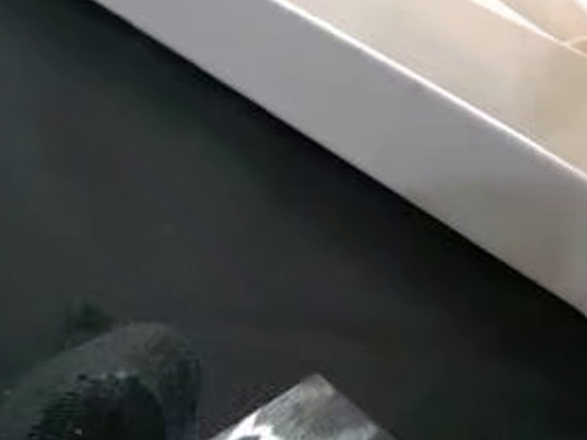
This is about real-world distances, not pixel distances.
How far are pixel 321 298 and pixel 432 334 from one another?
27 mm

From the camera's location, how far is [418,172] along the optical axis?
194 mm

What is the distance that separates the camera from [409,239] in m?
0.207

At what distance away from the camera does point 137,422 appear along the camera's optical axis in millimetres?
82

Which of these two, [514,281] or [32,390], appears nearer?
[32,390]

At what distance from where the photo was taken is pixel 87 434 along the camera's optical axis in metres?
0.075

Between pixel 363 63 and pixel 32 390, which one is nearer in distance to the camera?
pixel 32 390

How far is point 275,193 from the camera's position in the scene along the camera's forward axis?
22.0 centimetres

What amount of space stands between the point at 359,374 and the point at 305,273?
0.106 feet

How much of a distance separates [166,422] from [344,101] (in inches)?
4.93

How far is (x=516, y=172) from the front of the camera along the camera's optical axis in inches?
6.41

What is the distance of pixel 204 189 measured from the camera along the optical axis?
0.722ft

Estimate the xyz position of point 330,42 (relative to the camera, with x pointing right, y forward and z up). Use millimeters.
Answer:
(8, 189, 39)

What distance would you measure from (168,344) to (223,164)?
0.133 m

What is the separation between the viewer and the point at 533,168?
0.518 feet

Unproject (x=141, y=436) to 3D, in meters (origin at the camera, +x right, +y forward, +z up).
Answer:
(-0.014, 0.082, -0.021)

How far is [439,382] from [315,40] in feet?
0.264

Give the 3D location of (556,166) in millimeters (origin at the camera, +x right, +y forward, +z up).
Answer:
(48, 153, 10)

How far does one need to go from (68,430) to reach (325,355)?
110mm

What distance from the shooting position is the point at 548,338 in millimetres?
187
